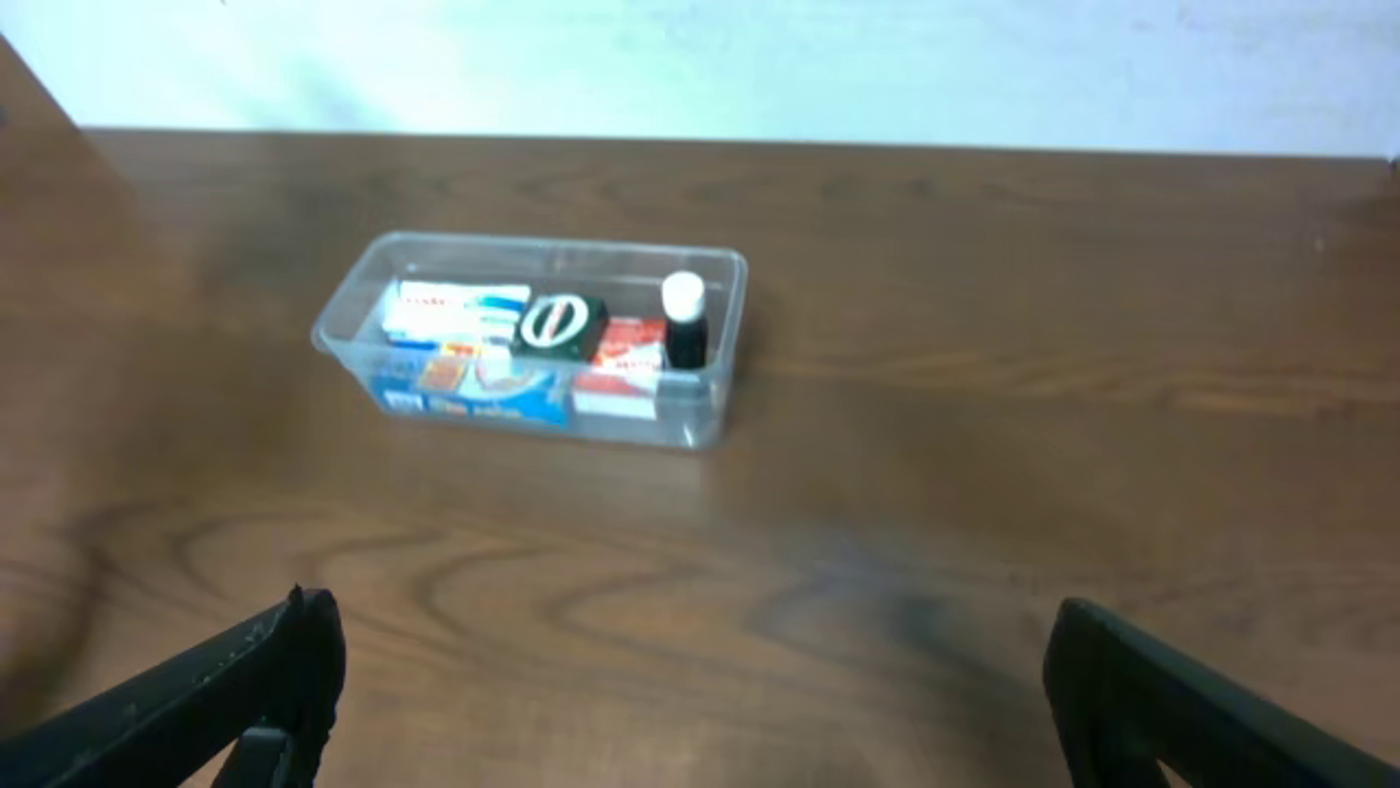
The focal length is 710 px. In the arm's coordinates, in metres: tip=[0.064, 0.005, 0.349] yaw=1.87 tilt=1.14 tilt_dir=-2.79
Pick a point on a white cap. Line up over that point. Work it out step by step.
White cap: at (683, 287)
Going straight down, the gripper lands: below the image
Offset right in the image ≈ -0.038 m
Offset up in the image ≈ 0.341 m
Image right, in the arm's axes = (cos(yaw), sin(yaw)) = (cos(1.87), sin(1.87)) = (-0.295, 0.956)
Image up, in the arm's axes = (-sin(yaw), cos(yaw)) = (-0.956, -0.295)
Move = offset right × image right + offset up × image up = -0.038 × (-0.295, 0.956) + 0.341 × (-0.956, -0.295) = (-0.315, -0.137) m
New position = tip + move = (0.064, 0.005) + (-0.315, -0.137) = (-0.251, -0.132) m
Distance to move = √((-0.315)² + (-0.137)²) = 0.344 m
Lined up already (within 0.02 m)? 0.344 ≥ 0.02, so no
